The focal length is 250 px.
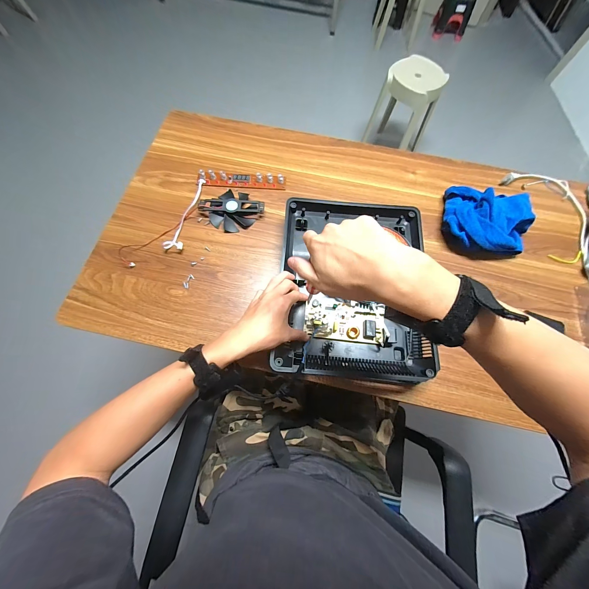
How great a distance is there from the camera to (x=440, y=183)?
625 mm

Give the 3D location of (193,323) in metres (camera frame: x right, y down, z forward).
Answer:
(-0.193, 0.056, 0.484)

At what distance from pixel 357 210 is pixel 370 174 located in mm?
151

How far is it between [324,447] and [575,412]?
45.4cm

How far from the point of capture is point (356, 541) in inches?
10.57

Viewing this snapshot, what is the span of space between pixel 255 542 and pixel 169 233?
20.85 inches

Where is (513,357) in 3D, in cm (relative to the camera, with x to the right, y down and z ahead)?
(18.6, 5.3, 21.5)

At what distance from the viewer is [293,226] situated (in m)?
0.527

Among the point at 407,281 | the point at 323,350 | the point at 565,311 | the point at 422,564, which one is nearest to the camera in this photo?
the point at 407,281

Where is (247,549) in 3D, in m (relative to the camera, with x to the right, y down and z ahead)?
(-0.045, 0.240, 0.239)

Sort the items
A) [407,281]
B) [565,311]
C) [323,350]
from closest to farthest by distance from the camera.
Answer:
[407,281] → [323,350] → [565,311]

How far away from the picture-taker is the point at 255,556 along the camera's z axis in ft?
0.754

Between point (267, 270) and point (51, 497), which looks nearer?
point (51, 497)

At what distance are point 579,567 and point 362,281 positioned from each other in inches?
10.75

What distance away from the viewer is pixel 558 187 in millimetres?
633

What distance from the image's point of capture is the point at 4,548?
22.2 cm

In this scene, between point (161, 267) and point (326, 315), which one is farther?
point (161, 267)

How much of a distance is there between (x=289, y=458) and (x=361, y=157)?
2.357ft

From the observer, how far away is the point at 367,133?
62.11 inches

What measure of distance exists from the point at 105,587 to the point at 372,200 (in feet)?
2.216

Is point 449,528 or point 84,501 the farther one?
point 449,528

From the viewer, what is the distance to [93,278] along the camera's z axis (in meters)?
0.504

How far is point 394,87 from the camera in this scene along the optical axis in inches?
50.34
